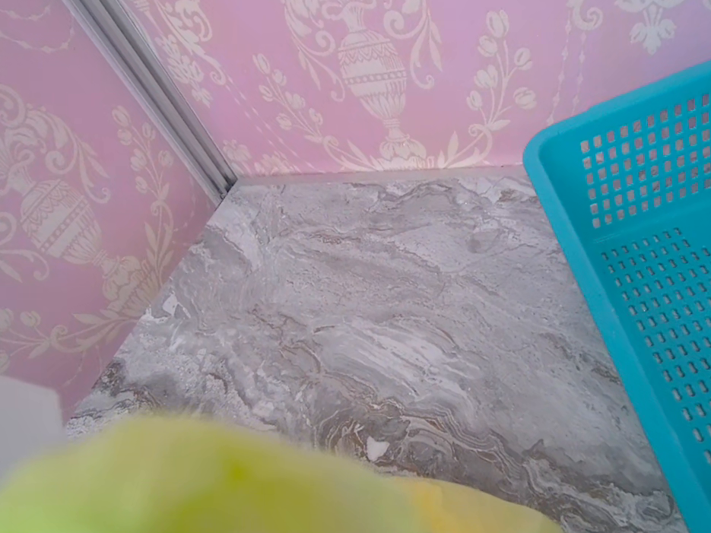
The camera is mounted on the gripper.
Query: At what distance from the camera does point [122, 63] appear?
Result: 28.2 in
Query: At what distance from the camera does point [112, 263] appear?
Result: 28.2 in
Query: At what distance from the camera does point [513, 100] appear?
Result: 21.0 in
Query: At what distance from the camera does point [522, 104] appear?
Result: 21.0 in
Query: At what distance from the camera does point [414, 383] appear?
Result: 17.1 in
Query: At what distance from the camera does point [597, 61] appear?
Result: 18.4 in
